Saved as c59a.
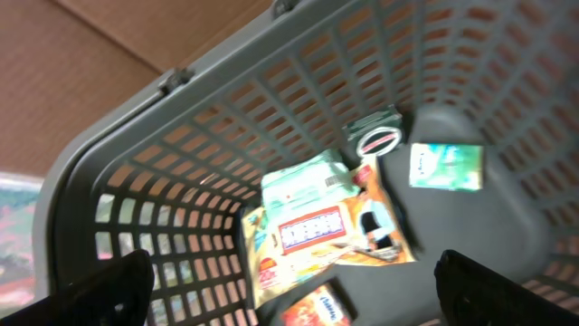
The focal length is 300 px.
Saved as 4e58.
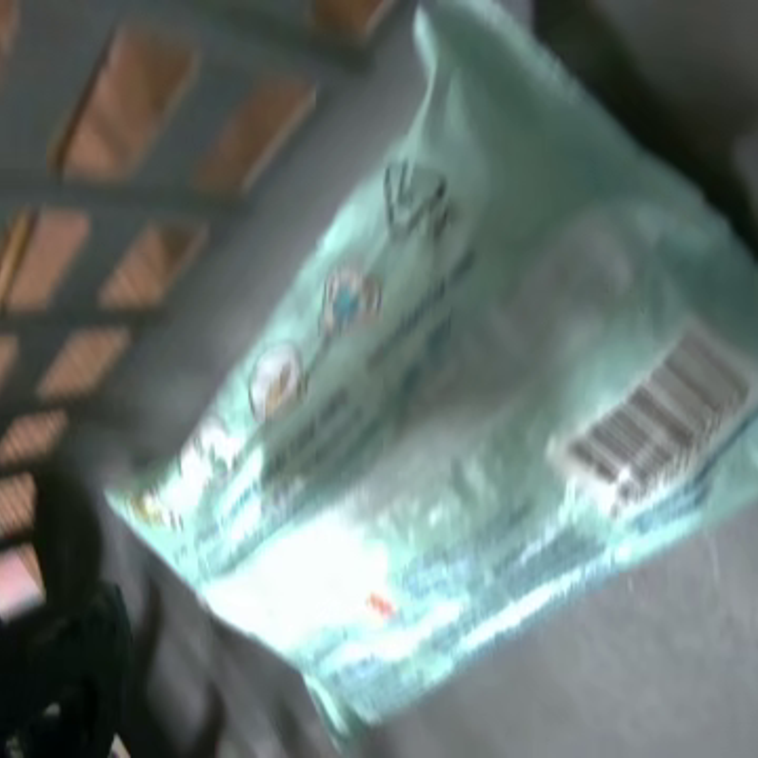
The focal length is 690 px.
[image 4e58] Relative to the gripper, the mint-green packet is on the right.
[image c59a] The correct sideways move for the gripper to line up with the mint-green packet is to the right.
